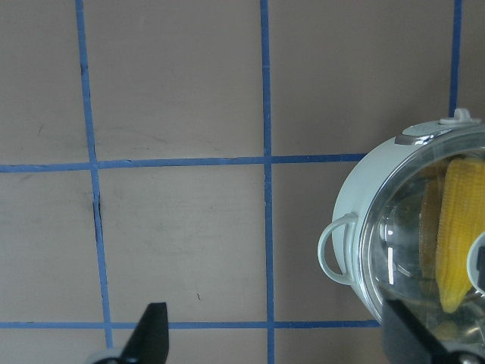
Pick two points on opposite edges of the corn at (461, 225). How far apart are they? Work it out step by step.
Real size ≈ 18.0 cm
Edge pixels: (451, 311), (469, 158)
Apparent size = √((469 − 451)² + (311 − 158)²) = 154 px
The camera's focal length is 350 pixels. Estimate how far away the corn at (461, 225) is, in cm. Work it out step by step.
Depth = focal length × real size / apparent size = 350 × 18.0 / 154 = 40.9 cm
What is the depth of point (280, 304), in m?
0.500
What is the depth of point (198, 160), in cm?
47.7
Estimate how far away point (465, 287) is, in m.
0.396
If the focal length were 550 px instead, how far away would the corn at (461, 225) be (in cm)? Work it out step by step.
Depth = focal length × real size / apparent size = 550 × 18.0 / 154 = 64.3 cm
